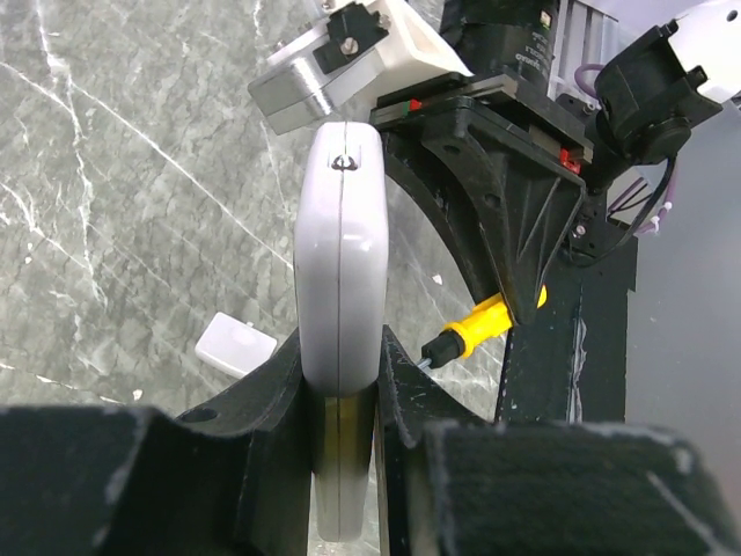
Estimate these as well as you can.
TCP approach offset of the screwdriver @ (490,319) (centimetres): 5.0
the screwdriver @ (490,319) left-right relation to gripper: right
